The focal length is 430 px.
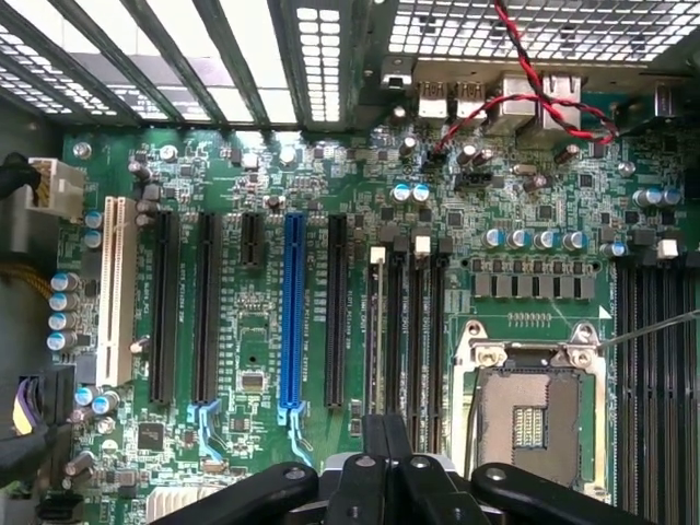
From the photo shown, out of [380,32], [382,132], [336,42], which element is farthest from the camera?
[382,132]

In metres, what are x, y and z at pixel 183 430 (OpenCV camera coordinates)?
(-0.079, 0.078, 0.205)

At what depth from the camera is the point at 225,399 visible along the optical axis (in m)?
0.206

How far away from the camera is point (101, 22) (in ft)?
0.426

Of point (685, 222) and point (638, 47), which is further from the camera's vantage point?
point (685, 222)

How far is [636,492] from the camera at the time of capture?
0.209m

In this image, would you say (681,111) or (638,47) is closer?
(638,47)

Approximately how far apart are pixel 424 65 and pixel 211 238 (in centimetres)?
12.2

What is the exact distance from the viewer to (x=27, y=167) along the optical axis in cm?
16.4

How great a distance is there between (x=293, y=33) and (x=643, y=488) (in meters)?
0.251

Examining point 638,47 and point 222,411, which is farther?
point 222,411

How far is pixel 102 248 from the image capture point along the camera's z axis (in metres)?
0.205

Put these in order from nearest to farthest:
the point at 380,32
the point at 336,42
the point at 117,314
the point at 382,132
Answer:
the point at 336,42 < the point at 380,32 < the point at 117,314 < the point at 382,132

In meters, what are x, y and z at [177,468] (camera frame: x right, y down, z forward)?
(-0.082, 0.096, 0.204)

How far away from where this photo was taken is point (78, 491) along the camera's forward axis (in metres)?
0.201

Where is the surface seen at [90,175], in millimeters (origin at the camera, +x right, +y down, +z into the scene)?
(-127, -45, 208)

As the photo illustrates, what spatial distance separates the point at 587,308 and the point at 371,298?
10.8 centimetres

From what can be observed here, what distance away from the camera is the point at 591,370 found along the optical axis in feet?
0.688

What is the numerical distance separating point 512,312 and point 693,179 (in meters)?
0.116

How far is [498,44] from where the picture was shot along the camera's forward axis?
0.554ft

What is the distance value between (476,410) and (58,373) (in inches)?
7.68

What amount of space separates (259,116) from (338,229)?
0.209 ft

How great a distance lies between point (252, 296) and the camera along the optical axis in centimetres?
20.9
